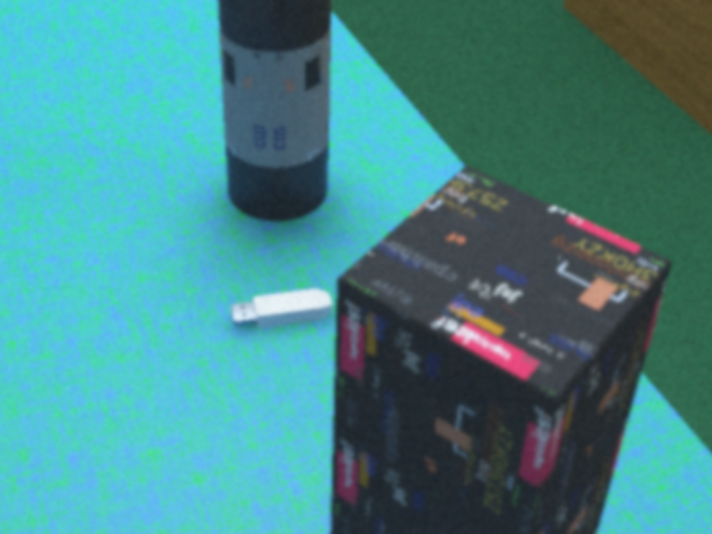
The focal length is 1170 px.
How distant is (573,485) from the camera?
37.6 centimetres

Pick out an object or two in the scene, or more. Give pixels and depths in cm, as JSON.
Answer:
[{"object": "box", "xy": [477, 428], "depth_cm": 34.0}, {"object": "bottle", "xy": [275, 27], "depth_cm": 58.0}, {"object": "USB stick", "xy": [283, 309], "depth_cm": 60.4}]

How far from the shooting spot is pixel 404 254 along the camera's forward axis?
1.148 feet

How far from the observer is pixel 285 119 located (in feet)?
2.03

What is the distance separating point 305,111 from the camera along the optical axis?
0.62 meters

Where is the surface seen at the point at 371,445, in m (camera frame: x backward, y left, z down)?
(-0.380, -0.005, 0.057)

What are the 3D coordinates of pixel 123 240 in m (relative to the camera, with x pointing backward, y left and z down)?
(-0.654, 0.131, -0.015)

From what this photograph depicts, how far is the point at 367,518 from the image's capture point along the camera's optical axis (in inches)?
16.04

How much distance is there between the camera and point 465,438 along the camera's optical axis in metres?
0.35

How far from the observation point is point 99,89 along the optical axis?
76.0cm

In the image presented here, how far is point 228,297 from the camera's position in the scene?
2.045 ft
